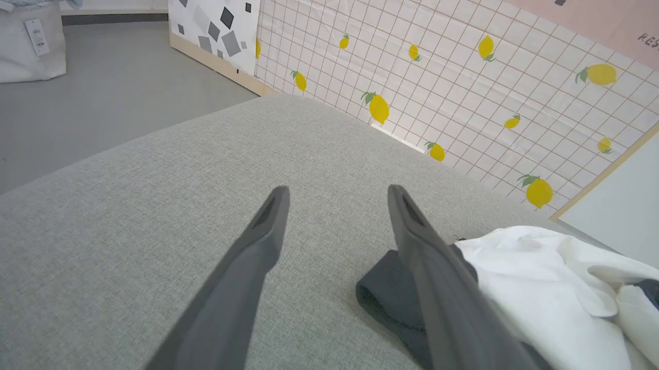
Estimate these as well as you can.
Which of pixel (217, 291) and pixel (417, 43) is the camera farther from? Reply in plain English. Depth comparison of pixel (217, 291) and pixel (417, 43): the farther is pixel (417, 43).
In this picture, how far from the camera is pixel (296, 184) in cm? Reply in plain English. Pixel (296, 184) appears at a camera distance of 26.4 cm.
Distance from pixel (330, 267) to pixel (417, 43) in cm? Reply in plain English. A string stretched from pixel (417, 43) to pixel (330, 267) would measure 78.9 cm.
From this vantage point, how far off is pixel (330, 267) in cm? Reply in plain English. Pixel (330, 267) sits 20.1 cm from the camera.
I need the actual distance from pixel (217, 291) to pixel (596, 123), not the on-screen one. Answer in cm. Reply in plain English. A string stretched from pixel (217, 291) to pixel (596, 123) would measure 97.3 cm.
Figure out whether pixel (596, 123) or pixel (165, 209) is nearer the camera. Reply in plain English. Between pixel (165, 209) and pixel (596, 123), the one that comes first in depth is pixel (165, 209).
